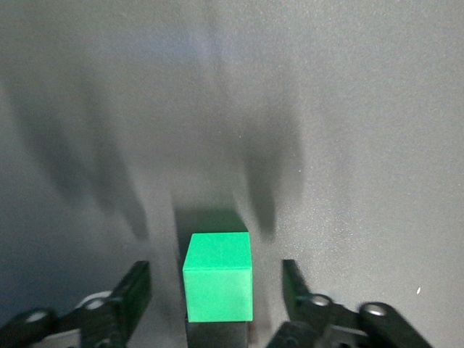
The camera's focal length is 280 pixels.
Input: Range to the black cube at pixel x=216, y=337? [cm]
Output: 14.9 cm.
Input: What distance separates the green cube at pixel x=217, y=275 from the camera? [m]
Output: 0.133 m.
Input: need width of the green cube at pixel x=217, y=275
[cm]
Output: 3.3 cm.
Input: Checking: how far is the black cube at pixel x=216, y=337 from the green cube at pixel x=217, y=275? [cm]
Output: 4.3 cm.
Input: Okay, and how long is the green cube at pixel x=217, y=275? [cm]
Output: 4.7 cm.
